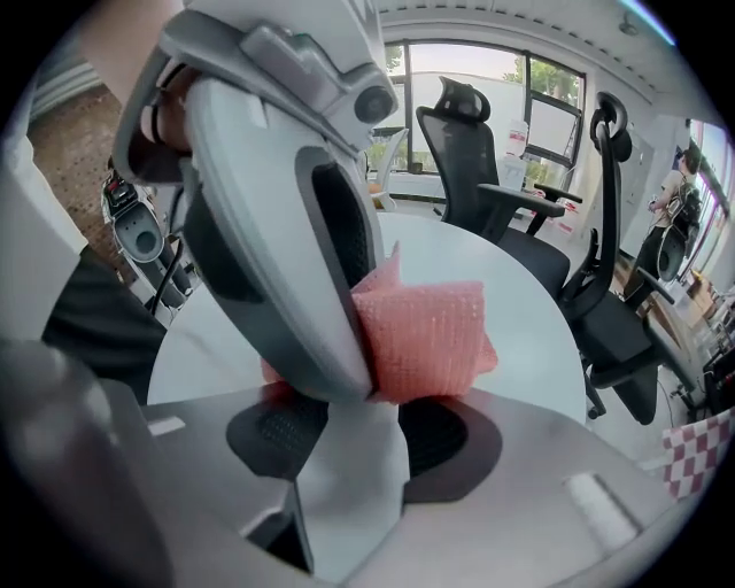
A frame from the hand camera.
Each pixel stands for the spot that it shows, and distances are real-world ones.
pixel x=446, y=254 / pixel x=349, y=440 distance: 23.6 cm
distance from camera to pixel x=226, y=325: 16.6 cm
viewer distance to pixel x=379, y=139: 234.6 cm
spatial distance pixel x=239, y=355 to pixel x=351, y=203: 16.6 cm
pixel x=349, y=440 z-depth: 9.3 cm
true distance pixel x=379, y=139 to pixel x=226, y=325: 340.2 cm
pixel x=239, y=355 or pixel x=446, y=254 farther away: Pixel x=446, y=254
